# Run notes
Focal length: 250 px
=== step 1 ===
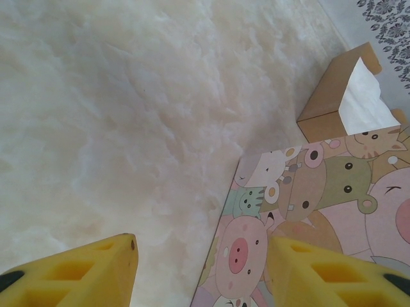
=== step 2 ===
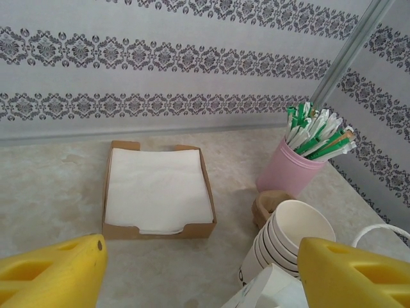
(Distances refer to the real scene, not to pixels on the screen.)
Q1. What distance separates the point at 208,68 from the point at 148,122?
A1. ~0.217 meters.

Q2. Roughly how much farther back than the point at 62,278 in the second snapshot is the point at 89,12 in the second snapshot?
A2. ~0.402 meters.

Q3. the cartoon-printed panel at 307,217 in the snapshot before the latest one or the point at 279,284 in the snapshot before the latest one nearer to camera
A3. The point at 279,284 in the snapshot before the latest one.

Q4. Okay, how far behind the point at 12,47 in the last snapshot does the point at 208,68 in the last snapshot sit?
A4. ~0.194 meters.

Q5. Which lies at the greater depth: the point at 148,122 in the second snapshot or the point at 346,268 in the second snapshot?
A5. The point at 148,122 in the second snapshot.

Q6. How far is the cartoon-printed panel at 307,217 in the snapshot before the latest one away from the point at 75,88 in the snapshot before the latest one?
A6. ~0.197 meters.

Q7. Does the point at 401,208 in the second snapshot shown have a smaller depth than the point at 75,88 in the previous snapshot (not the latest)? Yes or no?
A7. No.

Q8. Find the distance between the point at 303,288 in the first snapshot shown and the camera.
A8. ~0.063 meters.

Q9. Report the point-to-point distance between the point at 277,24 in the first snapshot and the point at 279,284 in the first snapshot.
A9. ~0.383 meters.

